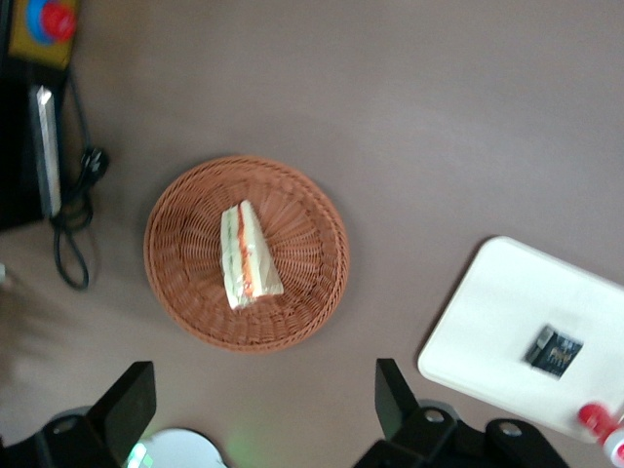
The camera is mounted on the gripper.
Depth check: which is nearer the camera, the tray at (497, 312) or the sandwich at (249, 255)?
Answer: The sandwich.
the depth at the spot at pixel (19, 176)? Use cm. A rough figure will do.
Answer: Approx. 50 cm.
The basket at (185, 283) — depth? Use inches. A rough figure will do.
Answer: Approx. 23 in.
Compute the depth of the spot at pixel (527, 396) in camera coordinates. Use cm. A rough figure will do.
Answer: Approx. 65 cm.
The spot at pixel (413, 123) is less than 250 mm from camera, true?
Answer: No.
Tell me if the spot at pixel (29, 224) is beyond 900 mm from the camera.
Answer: No.
